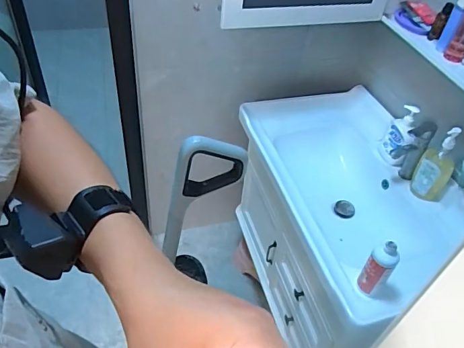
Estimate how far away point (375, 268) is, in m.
0.834
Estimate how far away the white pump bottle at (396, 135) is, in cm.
119.9
